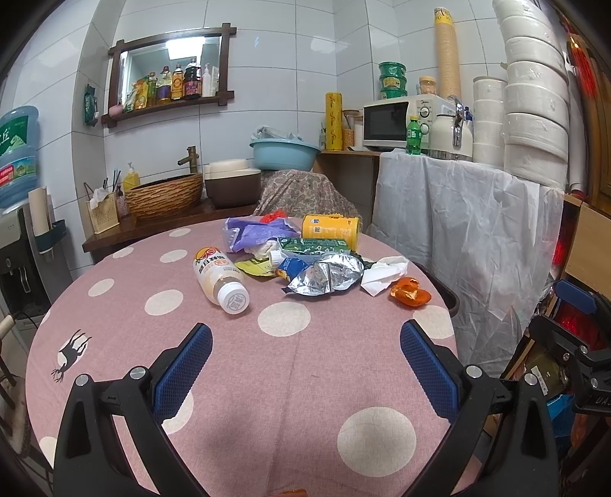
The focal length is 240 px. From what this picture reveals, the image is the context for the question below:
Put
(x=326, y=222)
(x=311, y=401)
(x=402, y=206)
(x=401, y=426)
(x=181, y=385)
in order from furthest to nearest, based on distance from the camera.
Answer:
(x=402, y=206) → (x=326, y=222) → (x=311, y=401) → (x=401, y=426) → (x=181, y=385)

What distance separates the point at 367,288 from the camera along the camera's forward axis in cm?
34.0

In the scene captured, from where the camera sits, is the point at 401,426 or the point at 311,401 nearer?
the point at 401,426

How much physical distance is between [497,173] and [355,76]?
1090 millimetres

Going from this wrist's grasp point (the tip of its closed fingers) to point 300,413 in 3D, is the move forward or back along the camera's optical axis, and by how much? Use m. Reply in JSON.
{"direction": "forward", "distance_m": 0.044}

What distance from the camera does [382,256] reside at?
0.464 metres

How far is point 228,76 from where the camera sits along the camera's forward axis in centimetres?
99.8

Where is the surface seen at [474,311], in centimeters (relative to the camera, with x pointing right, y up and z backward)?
(49.1, -16.5, -54.7)

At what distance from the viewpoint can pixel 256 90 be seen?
1.107 meters

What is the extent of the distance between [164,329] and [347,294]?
27.1 cm

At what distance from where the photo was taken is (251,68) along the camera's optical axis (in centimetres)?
102.9

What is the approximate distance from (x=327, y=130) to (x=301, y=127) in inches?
7.78

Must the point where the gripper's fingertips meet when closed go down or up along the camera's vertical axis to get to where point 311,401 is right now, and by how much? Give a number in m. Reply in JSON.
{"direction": "down", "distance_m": 0.100}

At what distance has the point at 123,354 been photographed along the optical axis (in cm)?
21.0

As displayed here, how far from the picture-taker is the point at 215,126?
3.612 ft

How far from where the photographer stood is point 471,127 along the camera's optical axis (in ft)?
2.126

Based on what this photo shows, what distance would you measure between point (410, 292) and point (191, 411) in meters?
0.314

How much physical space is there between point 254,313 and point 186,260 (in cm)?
25.0

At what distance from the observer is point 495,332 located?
46.9 cm

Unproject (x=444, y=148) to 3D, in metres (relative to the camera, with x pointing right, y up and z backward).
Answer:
(0.457, 0.356, -0.622)

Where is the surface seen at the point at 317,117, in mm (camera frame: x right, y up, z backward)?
(69, 899, -1332)

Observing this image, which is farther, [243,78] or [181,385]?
[243,78]

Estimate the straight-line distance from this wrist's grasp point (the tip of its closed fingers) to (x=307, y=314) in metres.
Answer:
0.180

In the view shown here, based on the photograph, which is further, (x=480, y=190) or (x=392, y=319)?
(x=480, y=190)

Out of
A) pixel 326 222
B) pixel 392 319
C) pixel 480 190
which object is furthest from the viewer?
pixel 480 190

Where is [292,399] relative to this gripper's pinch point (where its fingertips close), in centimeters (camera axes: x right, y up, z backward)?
(-1.3, -9.9, -5.8)

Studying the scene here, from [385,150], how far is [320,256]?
2.973 feet
